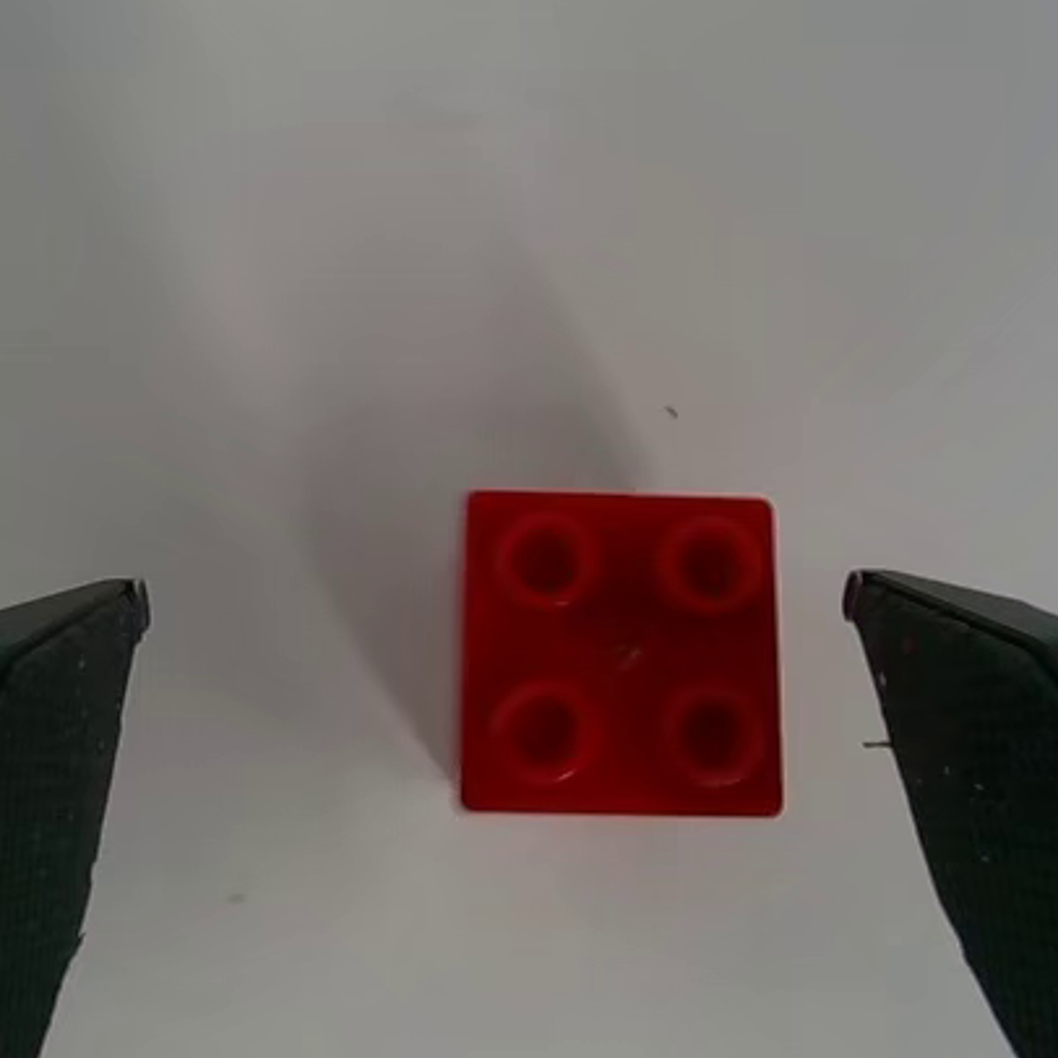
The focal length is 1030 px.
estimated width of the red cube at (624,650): 32 mm
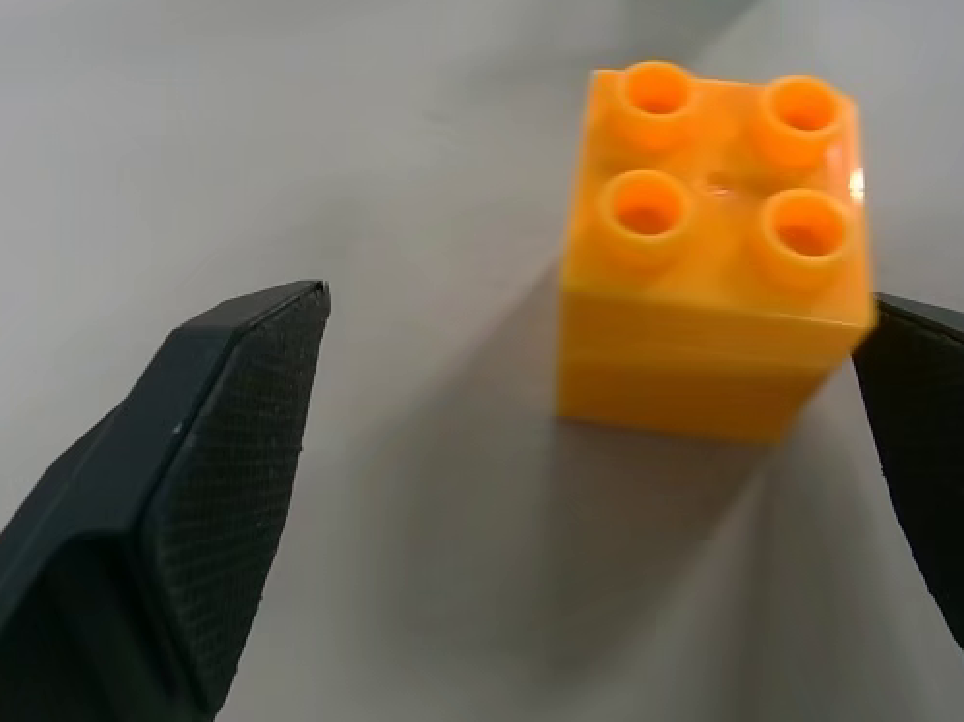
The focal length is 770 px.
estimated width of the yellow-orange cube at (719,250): 30 mm
